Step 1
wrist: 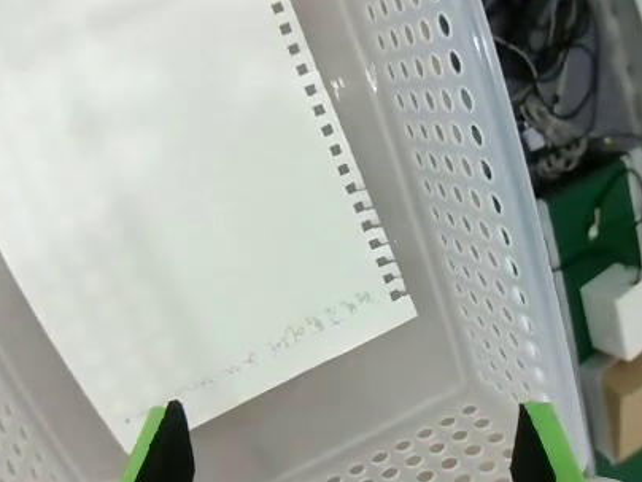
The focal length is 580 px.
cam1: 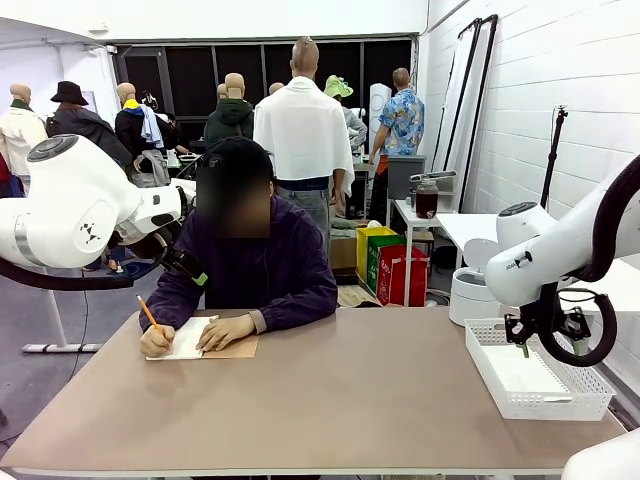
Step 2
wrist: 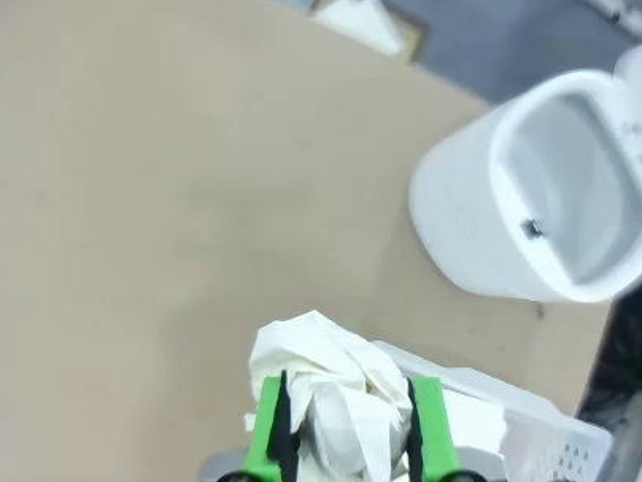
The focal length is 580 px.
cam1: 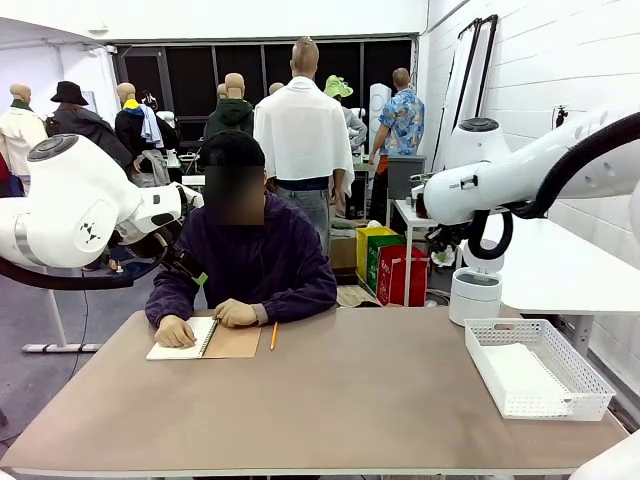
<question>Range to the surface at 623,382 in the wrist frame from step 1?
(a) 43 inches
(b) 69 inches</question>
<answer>(a) 43 inches</answer>
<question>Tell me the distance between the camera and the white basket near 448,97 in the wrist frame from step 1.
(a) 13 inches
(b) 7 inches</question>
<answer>(b) 7 inches</answer>
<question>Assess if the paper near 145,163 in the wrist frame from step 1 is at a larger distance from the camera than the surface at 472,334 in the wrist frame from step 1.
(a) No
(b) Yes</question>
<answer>(a) No</answer>
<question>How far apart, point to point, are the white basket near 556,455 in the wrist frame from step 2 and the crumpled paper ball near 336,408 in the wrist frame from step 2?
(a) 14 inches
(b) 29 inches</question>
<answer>(a) 14 inches</answer>
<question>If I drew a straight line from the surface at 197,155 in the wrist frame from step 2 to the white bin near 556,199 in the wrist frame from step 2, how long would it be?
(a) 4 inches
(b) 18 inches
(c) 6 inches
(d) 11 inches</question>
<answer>(d) 11 inches</answer>
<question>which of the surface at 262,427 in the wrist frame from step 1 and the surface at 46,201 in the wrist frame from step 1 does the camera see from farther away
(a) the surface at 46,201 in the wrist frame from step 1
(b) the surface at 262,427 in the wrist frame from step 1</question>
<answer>(b) the surface at 262,427 in the wrist frame from step 1</answer>
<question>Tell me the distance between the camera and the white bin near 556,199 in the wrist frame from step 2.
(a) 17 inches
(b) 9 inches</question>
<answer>(a) 17 inches</answer>
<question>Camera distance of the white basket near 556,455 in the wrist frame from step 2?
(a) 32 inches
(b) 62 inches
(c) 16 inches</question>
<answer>(c) 16 inches</answer>
